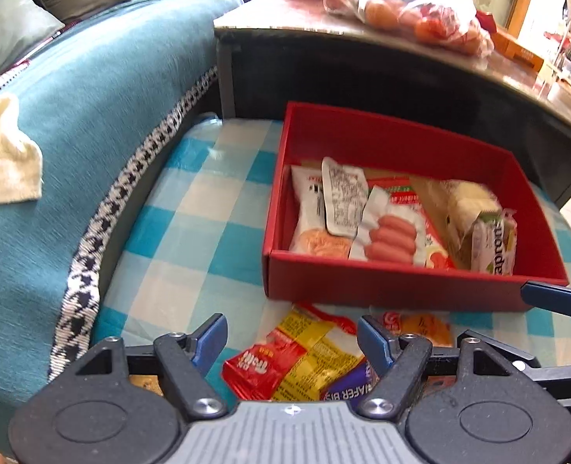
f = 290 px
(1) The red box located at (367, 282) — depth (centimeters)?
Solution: 18.6cm
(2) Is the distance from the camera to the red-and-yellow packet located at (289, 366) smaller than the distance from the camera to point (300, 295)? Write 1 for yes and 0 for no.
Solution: 1
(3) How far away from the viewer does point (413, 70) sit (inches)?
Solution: 10.4in
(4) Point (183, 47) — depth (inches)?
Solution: 11.3in
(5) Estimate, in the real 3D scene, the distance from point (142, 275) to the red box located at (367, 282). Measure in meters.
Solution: 0.184m
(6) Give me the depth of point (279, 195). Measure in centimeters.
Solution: 19.8cm
